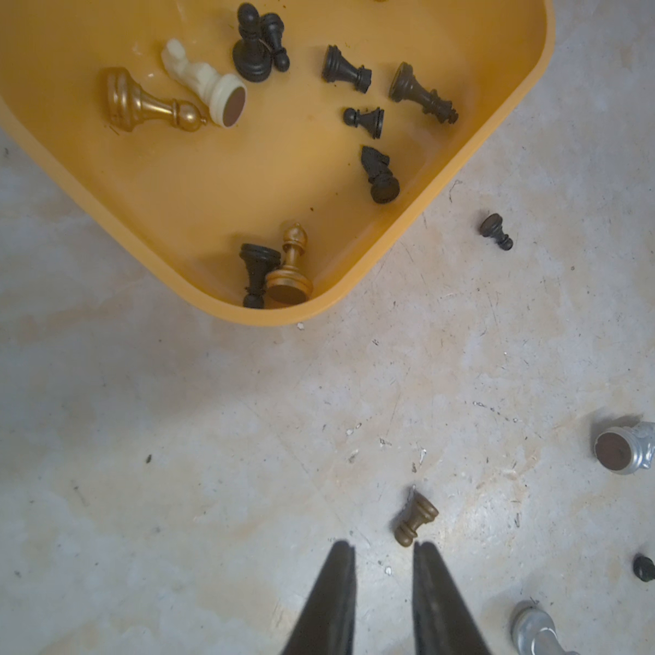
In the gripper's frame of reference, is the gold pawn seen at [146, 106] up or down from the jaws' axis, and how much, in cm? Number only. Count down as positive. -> -10.3
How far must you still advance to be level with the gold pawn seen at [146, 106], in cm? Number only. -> 14.8
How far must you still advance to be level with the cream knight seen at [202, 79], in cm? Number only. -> 15.9
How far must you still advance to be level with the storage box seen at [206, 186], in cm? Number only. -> 15.0
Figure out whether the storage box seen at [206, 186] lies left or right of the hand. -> left
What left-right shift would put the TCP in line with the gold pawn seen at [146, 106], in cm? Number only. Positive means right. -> -11.0
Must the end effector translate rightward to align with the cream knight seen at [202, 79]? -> No.
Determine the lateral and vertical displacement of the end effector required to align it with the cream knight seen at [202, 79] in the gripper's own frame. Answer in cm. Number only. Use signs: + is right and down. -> -8.5, -11.5
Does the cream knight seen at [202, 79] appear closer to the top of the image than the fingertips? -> Yes.
